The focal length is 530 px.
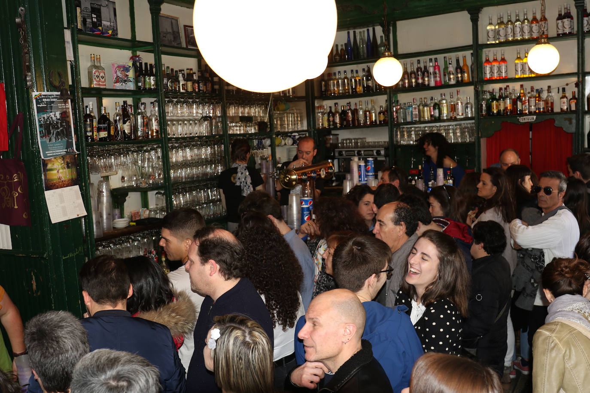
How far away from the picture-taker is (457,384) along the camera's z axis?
1479 millimetres

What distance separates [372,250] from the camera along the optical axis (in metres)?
2.55

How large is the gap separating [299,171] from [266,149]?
10.3 ft

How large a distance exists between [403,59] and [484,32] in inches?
45.4

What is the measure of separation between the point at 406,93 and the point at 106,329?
21.4 feet

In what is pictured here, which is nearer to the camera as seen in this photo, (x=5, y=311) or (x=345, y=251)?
(x=345, y=251)

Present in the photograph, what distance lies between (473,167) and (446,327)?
537cm

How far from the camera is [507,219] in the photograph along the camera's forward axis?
14.0 ft

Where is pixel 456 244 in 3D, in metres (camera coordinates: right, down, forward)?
(0.84, 0.25, 2.74)

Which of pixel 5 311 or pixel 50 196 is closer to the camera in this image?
pixel 5 311

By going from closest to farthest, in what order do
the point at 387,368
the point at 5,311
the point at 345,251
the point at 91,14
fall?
1. the point at 387,368
2. the point at 345,251
3. the point at 5,311
4. the point at 91,14

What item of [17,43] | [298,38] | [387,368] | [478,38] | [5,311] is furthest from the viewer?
[478,38]

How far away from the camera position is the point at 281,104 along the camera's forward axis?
24.9ft

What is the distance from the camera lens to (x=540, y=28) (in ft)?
22.2

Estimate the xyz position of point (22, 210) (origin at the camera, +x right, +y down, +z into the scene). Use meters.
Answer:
(-2.08, 0.11, 4.02)

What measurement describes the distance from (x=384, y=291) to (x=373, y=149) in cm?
463

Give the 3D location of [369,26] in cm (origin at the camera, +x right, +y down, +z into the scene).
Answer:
(112, -255, 788)

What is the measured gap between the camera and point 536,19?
22.3ft

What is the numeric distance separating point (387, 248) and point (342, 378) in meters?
0.94

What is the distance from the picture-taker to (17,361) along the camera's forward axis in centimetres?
249

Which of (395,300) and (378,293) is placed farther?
(378,293)

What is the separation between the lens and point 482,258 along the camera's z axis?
3.48 m

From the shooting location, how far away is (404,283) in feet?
9.31
